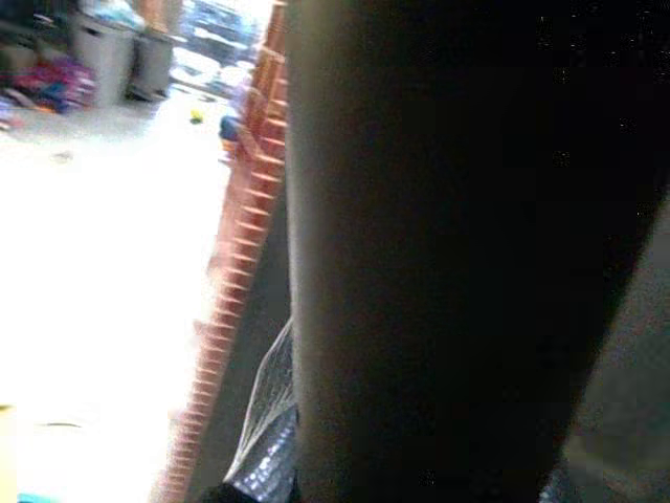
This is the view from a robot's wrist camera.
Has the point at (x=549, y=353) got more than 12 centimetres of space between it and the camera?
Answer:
No
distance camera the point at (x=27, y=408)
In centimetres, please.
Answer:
89
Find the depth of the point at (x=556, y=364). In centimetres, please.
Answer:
7
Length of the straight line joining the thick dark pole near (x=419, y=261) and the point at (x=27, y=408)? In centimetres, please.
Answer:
111
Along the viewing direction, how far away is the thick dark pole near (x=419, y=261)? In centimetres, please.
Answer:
6
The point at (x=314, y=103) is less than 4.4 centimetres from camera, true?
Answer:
No
